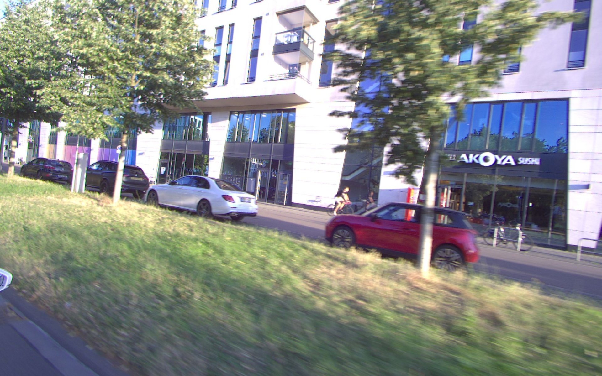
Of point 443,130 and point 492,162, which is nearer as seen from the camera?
point 443,130

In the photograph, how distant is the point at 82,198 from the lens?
11731mm

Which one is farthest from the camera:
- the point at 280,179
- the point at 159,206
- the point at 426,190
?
the point at 280,179

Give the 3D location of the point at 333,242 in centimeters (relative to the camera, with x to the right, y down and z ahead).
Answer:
(83, 115, 814)

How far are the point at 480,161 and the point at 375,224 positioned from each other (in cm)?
1168

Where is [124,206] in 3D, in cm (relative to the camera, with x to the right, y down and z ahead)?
(-585, 33, 1019)

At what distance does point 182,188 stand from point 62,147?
42.4 m

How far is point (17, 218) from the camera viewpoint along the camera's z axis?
6.75 meters

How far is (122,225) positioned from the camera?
7.53 meters

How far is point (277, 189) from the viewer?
23.2 metres

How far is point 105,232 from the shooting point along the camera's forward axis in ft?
20.8

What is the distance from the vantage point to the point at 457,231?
6.85 metres

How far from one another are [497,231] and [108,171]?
17.8 metres

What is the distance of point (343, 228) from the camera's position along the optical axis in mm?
8100

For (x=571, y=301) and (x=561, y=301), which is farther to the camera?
(x=571, y=301)

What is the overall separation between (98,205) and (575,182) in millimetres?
19924

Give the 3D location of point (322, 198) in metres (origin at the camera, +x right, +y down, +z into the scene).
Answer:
(1.39, 0.16, 21.06)

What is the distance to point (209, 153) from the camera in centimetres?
2697

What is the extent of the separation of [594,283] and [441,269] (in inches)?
188

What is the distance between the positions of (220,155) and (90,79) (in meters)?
16.8

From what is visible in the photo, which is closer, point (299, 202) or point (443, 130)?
point (443, 130)

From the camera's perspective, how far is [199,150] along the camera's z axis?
27.9 m

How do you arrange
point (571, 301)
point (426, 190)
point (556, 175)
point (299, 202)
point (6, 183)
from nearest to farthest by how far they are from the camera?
point (426, 190), point (571, 301), point (6, 183), point (556, 175), point (299, 202)
